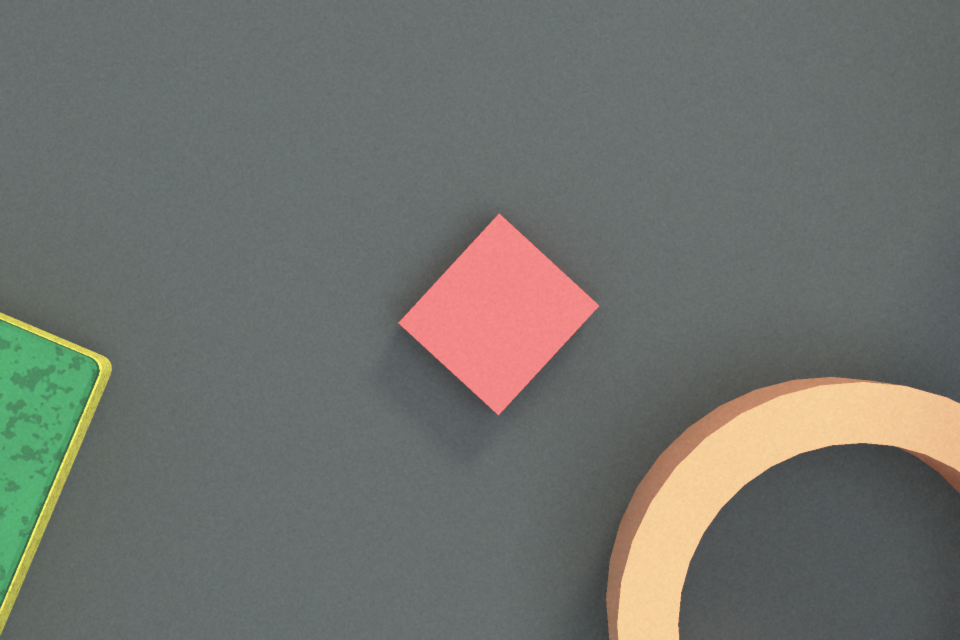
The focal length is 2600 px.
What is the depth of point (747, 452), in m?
0.539
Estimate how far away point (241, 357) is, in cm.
58.7
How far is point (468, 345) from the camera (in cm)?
57.1
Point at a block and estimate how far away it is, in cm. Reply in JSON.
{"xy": [498, 314], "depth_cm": 57.1}
